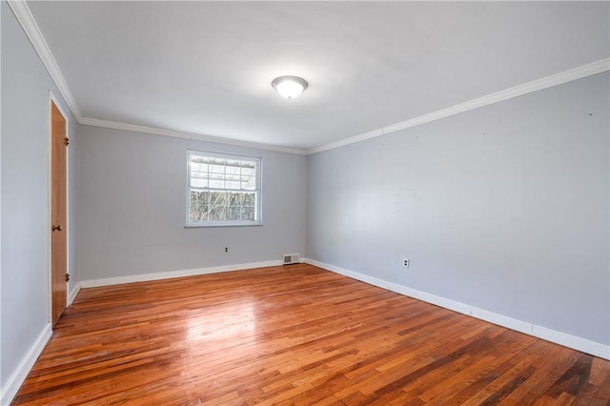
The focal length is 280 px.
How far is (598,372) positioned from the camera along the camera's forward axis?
210 cm

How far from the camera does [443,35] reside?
203 cm

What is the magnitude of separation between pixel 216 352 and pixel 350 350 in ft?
3.57

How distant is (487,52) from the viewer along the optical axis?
2236 mm

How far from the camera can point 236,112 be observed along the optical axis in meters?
3.71

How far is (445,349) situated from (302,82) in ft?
8.90

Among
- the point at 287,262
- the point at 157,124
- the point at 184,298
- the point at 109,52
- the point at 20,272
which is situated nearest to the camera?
the point at 20,272

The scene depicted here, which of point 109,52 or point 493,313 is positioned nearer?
point 109,52

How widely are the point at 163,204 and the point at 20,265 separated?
111 inches

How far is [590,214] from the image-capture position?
2.41 meters

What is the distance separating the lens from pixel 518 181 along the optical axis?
9.32 ft

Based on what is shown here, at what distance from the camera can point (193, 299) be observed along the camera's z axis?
3.56 m

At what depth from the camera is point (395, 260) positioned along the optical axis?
161 inches

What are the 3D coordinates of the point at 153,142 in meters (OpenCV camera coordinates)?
(-2.41, -0.97, 4.53)

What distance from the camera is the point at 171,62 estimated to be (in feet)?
7.95

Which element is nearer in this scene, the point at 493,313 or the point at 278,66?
the point at 278,66

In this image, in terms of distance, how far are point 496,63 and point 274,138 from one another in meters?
3.40

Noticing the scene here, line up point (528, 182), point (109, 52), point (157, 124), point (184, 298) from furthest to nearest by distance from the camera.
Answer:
point (157, 124) → point (184, 298) → point (528, 182) → point (109, 52)

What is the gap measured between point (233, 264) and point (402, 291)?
294 cm

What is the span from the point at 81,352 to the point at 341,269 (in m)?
3.72

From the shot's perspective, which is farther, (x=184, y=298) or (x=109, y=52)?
(x=184, y=298)

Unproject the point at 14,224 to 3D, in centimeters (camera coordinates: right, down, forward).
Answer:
(-179, 13, 175)

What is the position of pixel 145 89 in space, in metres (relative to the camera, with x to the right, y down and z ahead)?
(-1.67, -1.19, 2.98)
